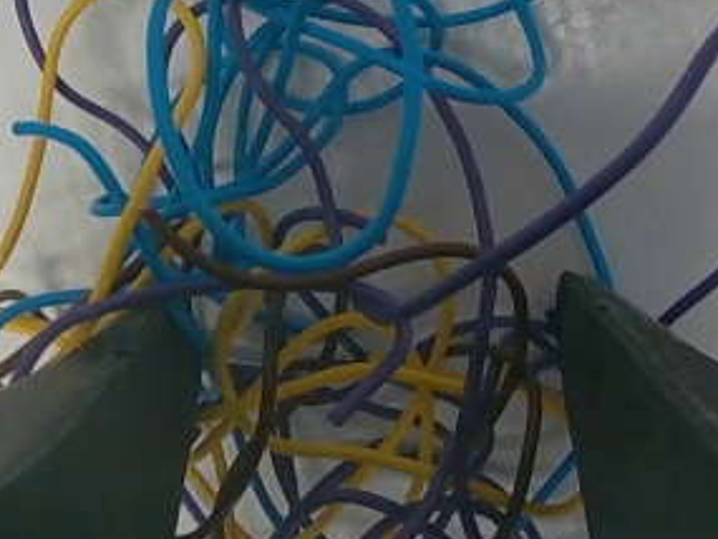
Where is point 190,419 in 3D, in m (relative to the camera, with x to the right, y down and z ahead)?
(-0.024, 0.021, 0.142)

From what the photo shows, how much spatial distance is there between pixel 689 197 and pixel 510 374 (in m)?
0.038

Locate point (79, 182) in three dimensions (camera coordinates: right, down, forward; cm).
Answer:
(-4.9, -1.5, 17.2)

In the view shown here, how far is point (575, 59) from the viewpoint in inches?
5.63

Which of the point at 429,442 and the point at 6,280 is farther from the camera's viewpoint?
the point at 6,280

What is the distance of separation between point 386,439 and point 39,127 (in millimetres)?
79

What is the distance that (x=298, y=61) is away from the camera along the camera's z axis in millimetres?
153

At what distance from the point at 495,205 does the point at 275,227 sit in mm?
36

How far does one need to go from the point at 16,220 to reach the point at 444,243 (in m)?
0.077

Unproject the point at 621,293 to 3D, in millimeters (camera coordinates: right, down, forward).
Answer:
(40, 3, 150)

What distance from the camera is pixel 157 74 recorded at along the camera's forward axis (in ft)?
0.479

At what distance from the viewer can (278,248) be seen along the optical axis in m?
0.162

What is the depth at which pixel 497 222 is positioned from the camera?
15.2 cm

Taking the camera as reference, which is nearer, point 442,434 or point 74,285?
point 442,434

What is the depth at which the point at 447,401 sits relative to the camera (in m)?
0.158

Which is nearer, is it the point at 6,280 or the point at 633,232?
the point at 633,232

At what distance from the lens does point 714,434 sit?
0.087m

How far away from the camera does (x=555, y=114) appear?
14.6cm

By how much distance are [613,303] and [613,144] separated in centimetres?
2.8

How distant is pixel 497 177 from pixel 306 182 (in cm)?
3.1

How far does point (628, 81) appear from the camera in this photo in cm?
14.2
